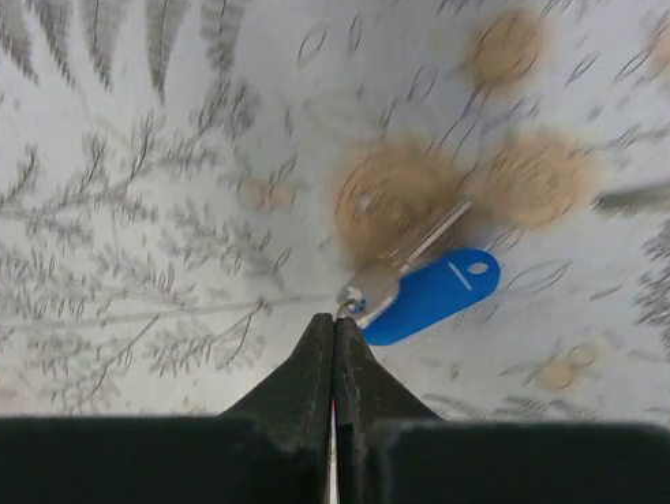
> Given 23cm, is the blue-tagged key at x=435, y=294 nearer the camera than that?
yes
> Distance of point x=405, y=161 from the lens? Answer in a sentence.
From the look of it, point x=405, y=161 is 16.4cm from the camera.
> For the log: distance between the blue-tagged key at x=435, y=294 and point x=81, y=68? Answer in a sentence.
The straight-line distance between the blue-tagged key at x=435, y=294 and point x=81, y=68 is 13.4cm.
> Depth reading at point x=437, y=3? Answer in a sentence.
Point x=437, y=3 lies at roughly 14.9cm from the camera.
